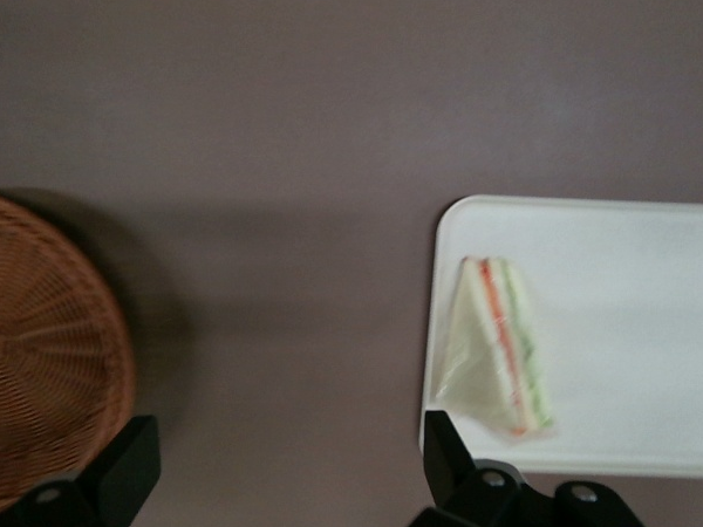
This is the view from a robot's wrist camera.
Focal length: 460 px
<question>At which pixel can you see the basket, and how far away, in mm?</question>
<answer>column 35, row 365, 420mm</answer>
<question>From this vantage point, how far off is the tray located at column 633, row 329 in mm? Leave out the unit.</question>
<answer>421</answer>
